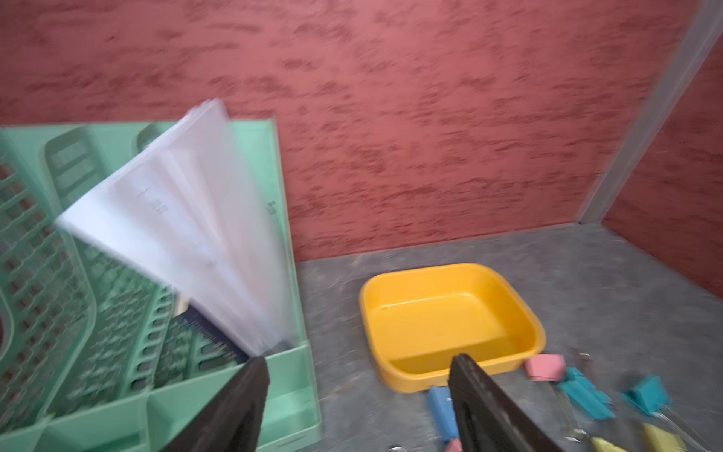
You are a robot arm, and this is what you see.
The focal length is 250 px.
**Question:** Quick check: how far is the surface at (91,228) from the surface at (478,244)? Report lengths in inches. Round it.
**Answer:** 26 in

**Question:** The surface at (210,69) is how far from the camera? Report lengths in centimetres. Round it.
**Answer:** 36 cm

